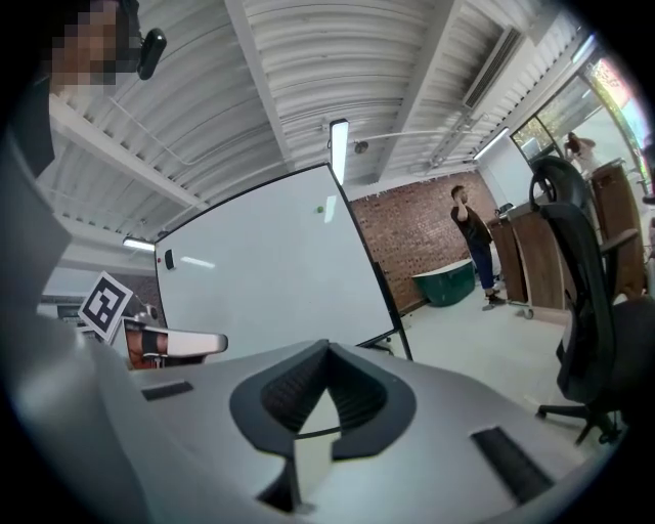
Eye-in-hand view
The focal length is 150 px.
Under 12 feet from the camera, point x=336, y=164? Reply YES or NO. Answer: YES
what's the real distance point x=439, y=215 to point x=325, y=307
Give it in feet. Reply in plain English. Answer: The straight-line distance between point x=439, y=215 and point x=325, y=307 is 11.7 feet.
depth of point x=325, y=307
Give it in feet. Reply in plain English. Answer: The z-distance from the camera to point x=325, y=307 is 2.2 feet.
